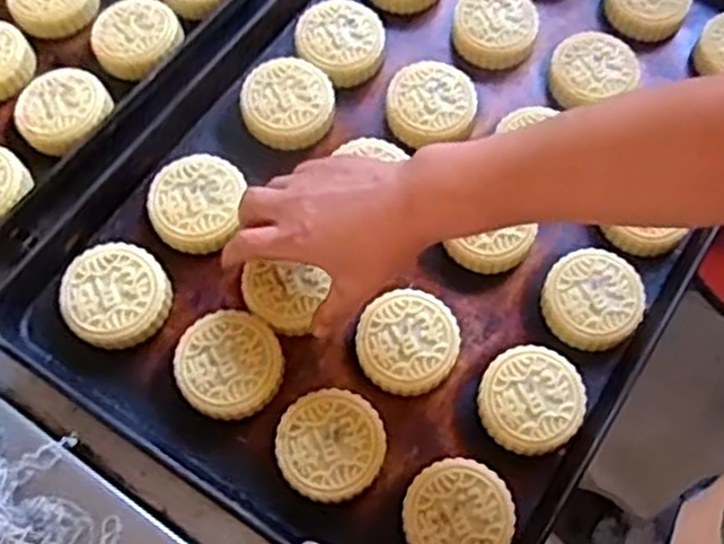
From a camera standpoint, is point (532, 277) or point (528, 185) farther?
point (532, 277)

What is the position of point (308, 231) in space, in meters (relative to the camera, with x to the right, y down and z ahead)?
(-0.031, -0.025, 0.498)

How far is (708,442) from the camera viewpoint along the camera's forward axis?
133.8 centimetres

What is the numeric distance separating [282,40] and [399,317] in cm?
27.3

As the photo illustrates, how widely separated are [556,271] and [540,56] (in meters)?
0.214

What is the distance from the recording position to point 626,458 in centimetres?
133.6

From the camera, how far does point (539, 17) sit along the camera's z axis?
67.8cm

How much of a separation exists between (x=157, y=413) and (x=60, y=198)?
0.676 feet

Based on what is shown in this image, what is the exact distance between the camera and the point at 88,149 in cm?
66.6

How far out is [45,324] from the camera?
23.10 inches

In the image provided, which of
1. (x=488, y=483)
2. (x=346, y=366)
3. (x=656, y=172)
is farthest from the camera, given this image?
(x=346, y=366)

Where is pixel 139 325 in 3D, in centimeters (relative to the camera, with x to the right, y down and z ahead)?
(-15.1, 3.7, 56.6)

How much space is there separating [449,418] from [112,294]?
0.815 ft

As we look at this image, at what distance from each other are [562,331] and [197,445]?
0.266 m

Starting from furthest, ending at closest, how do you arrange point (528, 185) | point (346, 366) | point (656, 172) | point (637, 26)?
1. point (637, 26)
2. point (346, 366)
3. point (528, 185)
4. point (656, 172)

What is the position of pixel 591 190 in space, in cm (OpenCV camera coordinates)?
(11.8, -4.2, 40.2)

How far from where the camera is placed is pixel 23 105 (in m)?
0.660

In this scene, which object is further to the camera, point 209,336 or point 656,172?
point 209,336

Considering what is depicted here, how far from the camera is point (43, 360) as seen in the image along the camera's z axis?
0.573 meters

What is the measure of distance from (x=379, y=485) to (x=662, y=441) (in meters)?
0.965

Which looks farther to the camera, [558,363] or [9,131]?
[9,131]

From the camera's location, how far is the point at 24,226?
0.644m

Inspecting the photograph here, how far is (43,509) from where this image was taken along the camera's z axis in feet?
1.623
